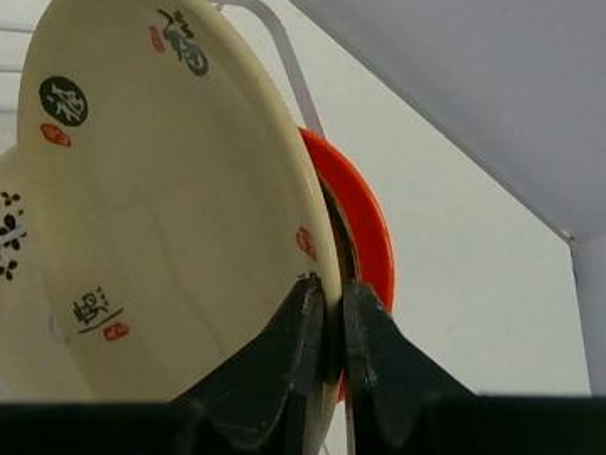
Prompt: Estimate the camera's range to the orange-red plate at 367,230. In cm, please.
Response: 29.8 cm

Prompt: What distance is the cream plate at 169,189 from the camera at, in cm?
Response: 18.9 cm

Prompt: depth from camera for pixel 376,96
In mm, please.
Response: 624 mm

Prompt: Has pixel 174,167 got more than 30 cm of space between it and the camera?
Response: No

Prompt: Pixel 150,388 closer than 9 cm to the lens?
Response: No

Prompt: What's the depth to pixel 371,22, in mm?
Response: 632 mm

